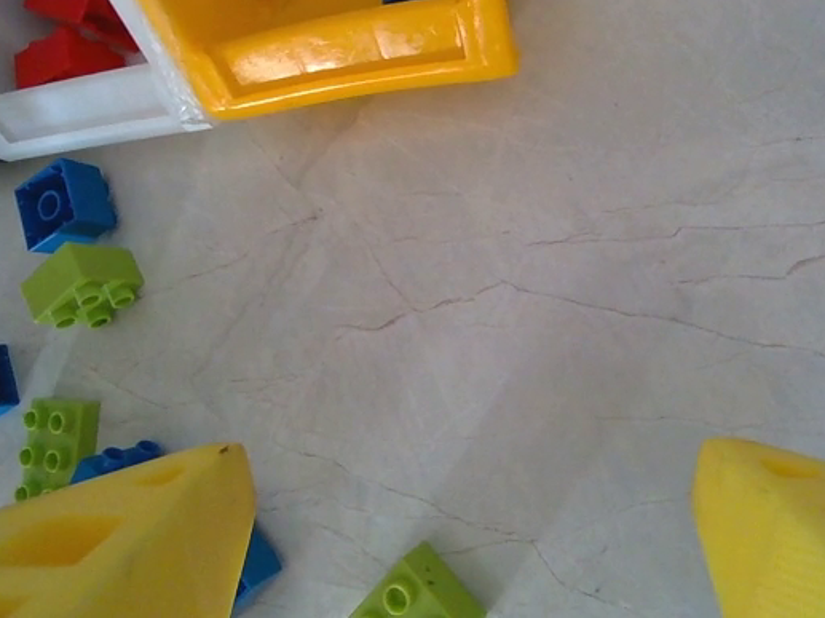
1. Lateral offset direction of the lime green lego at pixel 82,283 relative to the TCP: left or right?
left
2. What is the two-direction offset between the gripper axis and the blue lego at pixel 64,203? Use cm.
left by 17.6 centimetres and down by 3.5 centimetres
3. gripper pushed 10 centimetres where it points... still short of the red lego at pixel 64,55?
yes
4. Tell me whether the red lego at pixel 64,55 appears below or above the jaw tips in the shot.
above
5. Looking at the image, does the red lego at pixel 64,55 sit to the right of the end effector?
no
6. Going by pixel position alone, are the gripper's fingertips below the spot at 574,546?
no
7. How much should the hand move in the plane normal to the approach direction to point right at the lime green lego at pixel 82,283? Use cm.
left by 15.6 centimetres and down by 5.6 centimetres
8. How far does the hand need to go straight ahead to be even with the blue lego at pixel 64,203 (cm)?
18.2 centimetres
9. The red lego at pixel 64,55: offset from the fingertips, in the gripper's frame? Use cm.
left by 17.2 centimetres, up by 2.5 centimetres and forward by 20.4 centimetres
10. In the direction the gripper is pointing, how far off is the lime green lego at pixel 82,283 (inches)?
5.9 inches
